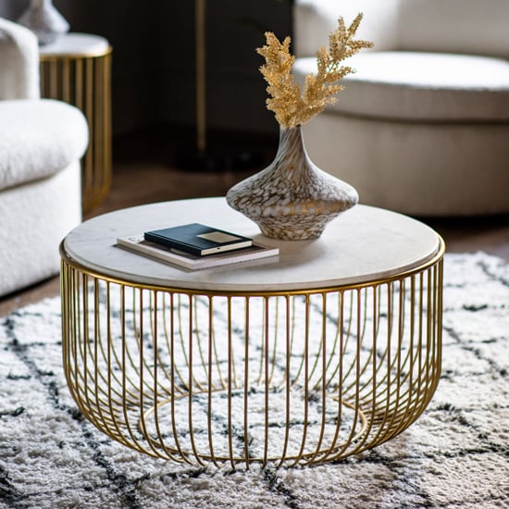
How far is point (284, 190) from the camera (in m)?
3.632
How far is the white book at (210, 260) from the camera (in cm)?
355.0
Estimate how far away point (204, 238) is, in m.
3.591
